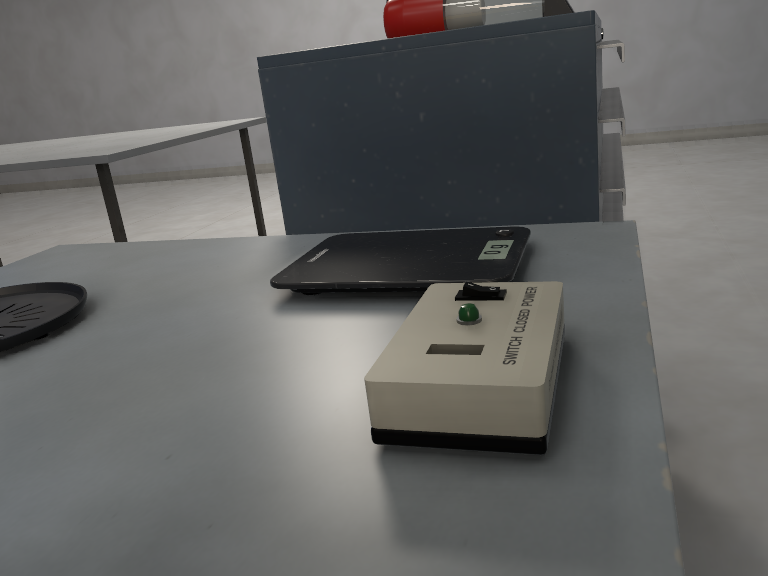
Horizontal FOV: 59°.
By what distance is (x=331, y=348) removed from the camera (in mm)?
490

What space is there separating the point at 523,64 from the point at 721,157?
15.407 ft

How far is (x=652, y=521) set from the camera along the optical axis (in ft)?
0.91

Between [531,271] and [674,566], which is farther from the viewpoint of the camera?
[531,271]

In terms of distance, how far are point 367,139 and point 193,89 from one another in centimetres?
663.8

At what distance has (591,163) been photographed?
87.1 cm

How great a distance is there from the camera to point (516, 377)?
325mm

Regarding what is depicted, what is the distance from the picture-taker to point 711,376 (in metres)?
1.90

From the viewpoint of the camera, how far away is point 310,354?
0.48 meters

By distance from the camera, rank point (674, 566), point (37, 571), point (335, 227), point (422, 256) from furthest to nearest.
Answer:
point (335, 227), point (422, 256), point (37, 571), point (674, 566)

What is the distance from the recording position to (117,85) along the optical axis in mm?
7269

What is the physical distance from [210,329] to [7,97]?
860.6 cm

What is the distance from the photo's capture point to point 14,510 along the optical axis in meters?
0.34

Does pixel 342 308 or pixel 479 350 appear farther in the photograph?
pixel 342 308

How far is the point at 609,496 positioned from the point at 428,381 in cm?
9.6

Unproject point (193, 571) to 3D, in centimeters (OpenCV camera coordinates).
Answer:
(-7.9, 11.8, 28.2)

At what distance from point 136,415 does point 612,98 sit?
1.02 meters

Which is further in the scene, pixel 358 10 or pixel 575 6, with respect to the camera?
pixel 358 10

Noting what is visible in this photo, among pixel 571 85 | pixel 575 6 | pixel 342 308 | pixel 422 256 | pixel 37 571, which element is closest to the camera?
pixel 37 571

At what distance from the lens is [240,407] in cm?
41.9

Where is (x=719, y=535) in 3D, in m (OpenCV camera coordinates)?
(0.650, 0.479, 1.310)

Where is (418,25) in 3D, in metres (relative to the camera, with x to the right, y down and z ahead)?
(0.068, -0.516, 1.329)

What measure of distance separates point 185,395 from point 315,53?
62.6 cm
